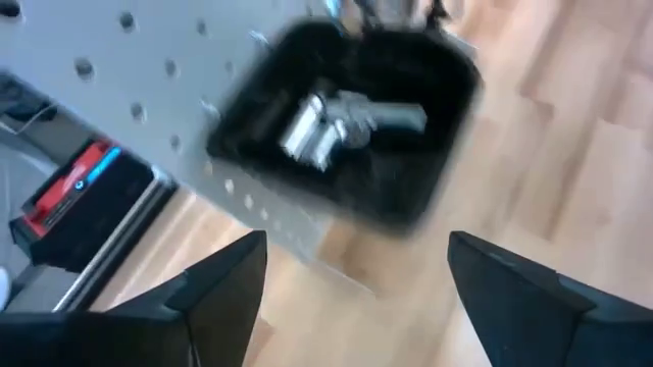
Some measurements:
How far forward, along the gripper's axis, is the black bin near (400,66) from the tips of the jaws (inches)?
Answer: 3.7in
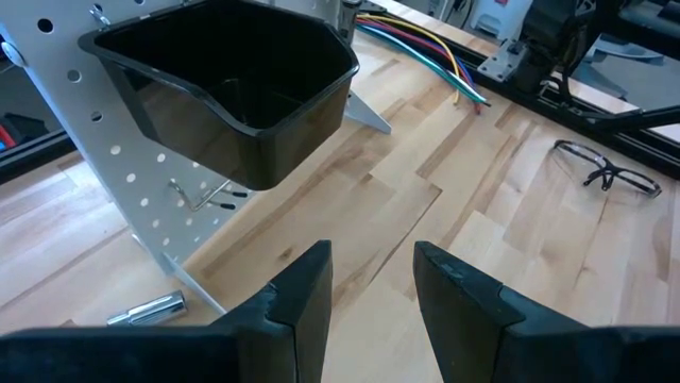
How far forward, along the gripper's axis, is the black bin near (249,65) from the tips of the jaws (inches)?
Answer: 6.1in
